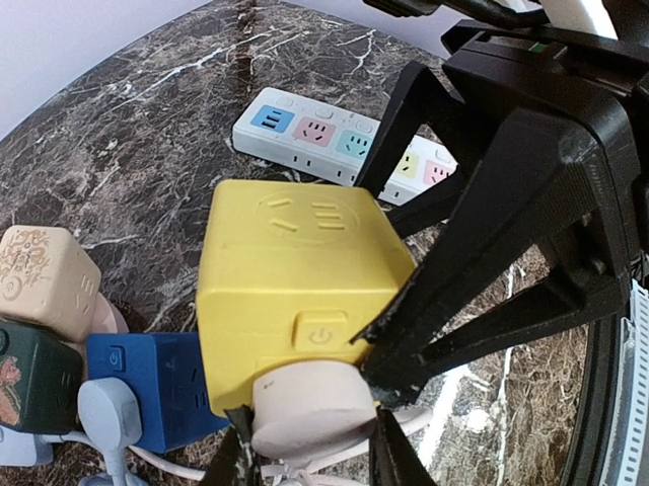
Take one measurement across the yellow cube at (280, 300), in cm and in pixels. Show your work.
Physical size ~ 4.4 cm
Edges: (197, 295), (384, 307)
Size in pixels = sqrt((384 - 197)**2 + (307 - 295)**2) = 187 px
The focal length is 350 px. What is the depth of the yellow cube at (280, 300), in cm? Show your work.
Distance from the camera = focal length * physical size / size in pixels = 350 * 4.4 / 187 = 8.2 cm
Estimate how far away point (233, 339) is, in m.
0.080
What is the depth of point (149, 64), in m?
0.394
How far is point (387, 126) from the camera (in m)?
0.128
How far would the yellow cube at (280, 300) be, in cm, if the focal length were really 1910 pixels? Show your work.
Distance from the camera = focal length * physical size / size in pixels = 1910 * 4.4 / 187 = 44.9 cm
